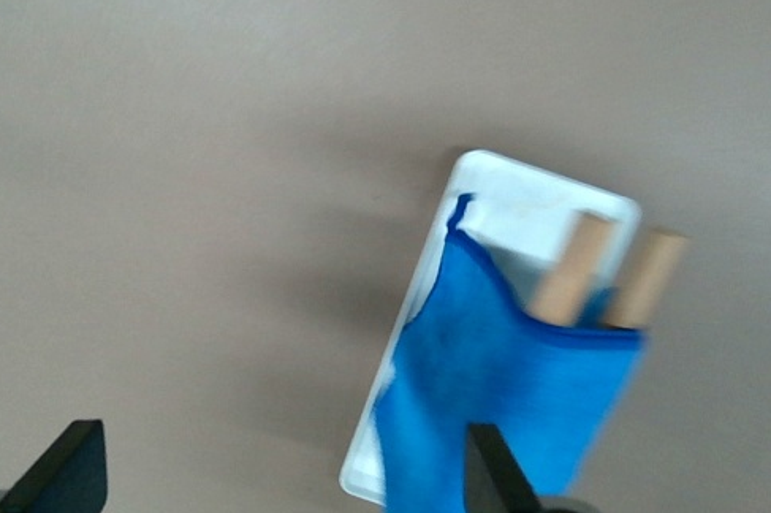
**what sideways move puts the gripper in line with the rods @ (572, 271), in cm? A rough figure will do. Say it as you would aloud.**
Eleven centimetres to the right.

**what sideways move puts the gripper in line with the white tray @ (523, 182), in cm? A rough figure will do. Say it as you would aloud.**
Thirteen centimetres to the right.

**How much does the wrist need to advance for the fingertips to be even with the white tray @ (523, 182), in cm? A rough figure will do. Say it as you would aloud.**
Twenty centimetres.

